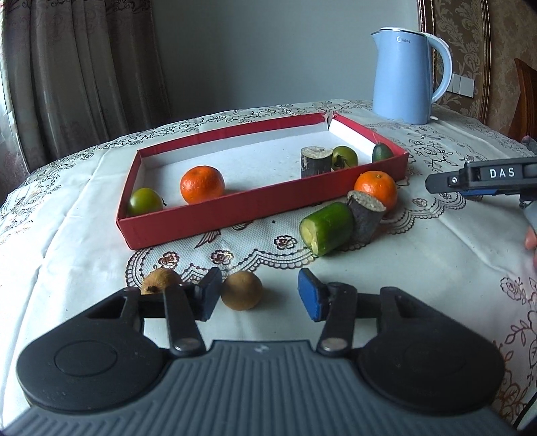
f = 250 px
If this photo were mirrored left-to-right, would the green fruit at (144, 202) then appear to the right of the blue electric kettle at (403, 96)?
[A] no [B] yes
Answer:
B
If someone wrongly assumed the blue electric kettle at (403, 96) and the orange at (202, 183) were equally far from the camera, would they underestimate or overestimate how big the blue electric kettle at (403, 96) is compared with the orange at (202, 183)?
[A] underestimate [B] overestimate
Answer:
A
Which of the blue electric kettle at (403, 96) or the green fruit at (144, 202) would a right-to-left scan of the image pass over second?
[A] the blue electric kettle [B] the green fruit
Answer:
B
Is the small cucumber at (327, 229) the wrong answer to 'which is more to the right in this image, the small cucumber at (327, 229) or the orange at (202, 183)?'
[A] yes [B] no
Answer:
B
